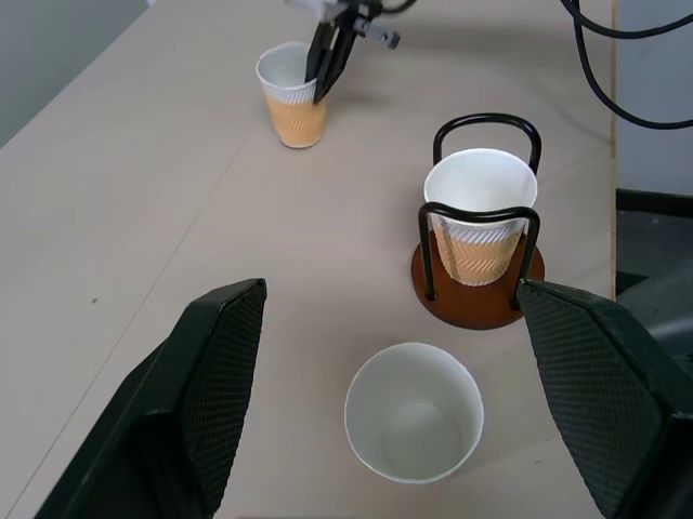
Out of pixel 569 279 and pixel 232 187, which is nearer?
pixel 569 279

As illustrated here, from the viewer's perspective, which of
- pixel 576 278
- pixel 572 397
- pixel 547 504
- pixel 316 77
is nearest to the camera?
pixel 572 397

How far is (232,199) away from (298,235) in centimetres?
9.9

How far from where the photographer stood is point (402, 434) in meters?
0.291

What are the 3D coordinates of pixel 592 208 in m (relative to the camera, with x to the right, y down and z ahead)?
(0.214, -0.047, 0.367)

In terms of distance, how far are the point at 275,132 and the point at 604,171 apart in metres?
0.350

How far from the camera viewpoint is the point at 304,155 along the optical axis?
18.84 inches

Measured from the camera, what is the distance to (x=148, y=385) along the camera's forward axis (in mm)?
62

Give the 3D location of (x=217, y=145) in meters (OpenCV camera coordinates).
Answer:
(-0.158, -0.143, 0.520)

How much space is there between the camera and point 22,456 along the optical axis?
13.84 inches

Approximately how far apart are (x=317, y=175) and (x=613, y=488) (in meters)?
0.415

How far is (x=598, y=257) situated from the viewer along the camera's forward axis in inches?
13.45

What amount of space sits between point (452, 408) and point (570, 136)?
299 millimetres

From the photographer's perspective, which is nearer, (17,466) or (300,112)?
(17,466)

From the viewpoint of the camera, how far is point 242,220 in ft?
1.460

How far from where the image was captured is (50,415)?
367mm

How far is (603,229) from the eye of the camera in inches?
13.94

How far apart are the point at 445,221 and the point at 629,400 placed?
216 millimetres

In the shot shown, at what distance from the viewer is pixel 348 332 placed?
35.1 centimetres

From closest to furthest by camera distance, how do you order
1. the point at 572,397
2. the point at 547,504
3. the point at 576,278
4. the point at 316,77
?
the point at 572,397, the point at 547,504, the point at 576,278, the point at 316,77

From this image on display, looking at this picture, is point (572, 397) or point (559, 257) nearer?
point (572, 397)

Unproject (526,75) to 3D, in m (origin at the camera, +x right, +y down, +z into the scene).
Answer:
(0.201, -0.209, 0.471)

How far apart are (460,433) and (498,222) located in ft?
0.465
